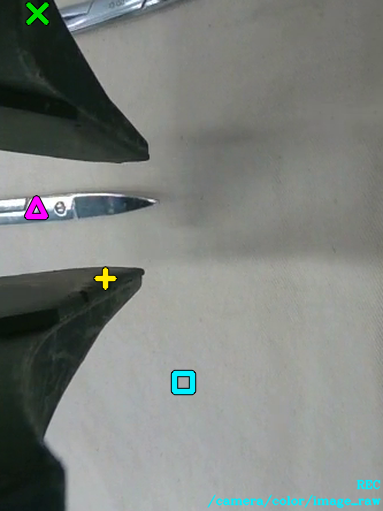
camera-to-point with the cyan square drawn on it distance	183 mm
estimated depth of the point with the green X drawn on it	67 mm
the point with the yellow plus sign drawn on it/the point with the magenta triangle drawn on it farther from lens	The point with the magenta triangle drawn on it
